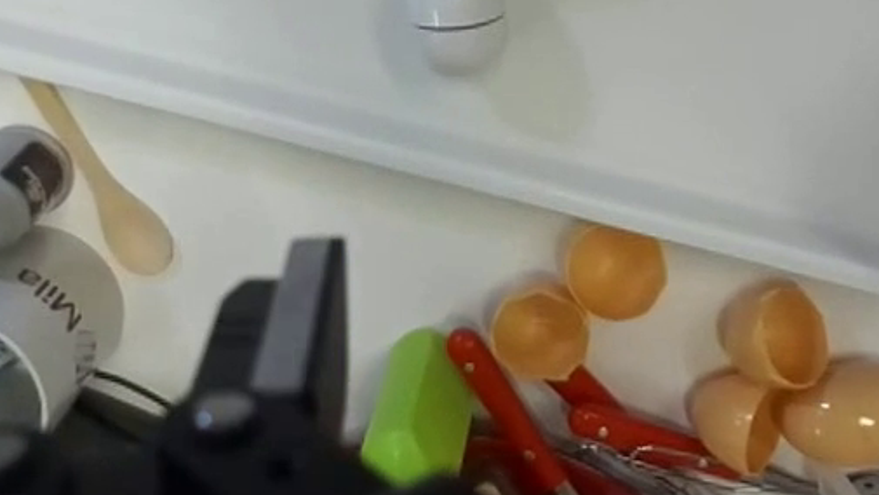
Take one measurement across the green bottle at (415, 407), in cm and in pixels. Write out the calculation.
Real size ≈ 4.5 cm
Opposite edges: (374, 397), (472, 422)
Size in the image = sqrt((472 - 374)^2 + (422 - 397)^2) = 101 px
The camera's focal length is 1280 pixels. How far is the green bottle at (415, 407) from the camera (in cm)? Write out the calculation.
Distance from the camera = focal length * real size / size in the image = 1280 * 4.5 / 101 = 57.0 cm
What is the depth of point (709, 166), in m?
0.55
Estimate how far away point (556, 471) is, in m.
0.57
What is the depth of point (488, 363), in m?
0.56
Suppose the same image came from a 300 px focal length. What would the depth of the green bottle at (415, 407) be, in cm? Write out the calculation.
Distance from the camera = focal length * real size / size in the image = 300 * 4.5 / 101 = 13.4 cm
